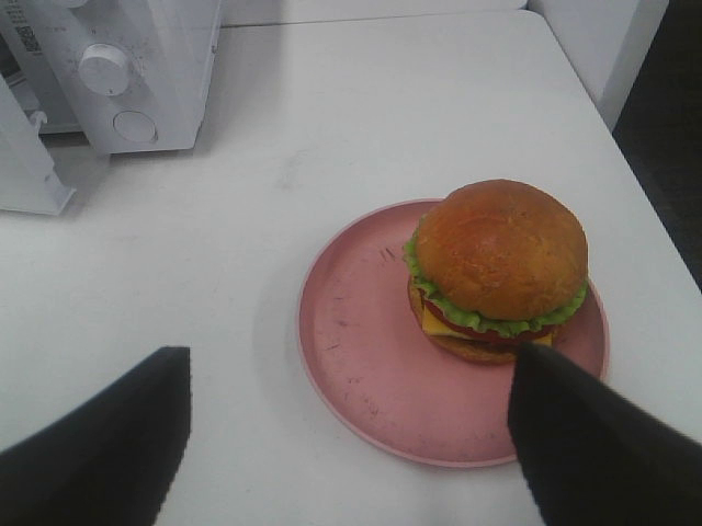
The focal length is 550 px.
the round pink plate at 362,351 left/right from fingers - 1.3cm to the right
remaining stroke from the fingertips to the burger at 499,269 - 18.8cm
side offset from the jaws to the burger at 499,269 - 9.0cm to the right
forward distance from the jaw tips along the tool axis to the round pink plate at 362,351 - 22.7cm
